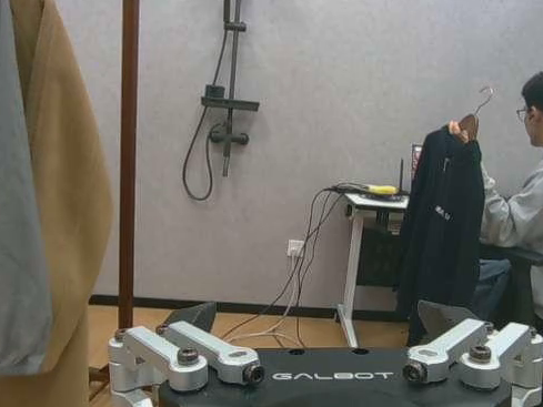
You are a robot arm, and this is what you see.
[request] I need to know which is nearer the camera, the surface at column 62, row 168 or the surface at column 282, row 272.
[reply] The surface at column 62, row 168.
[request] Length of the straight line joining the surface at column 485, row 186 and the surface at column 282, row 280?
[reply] roughly 1.30 m
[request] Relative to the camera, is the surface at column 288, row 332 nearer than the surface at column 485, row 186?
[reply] Nope.
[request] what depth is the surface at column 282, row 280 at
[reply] The surface at column 282, row 280 sits about 2.37 m away.
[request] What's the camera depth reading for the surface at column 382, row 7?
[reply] The surface at column 382, row 7 sits about 2.13 m away.
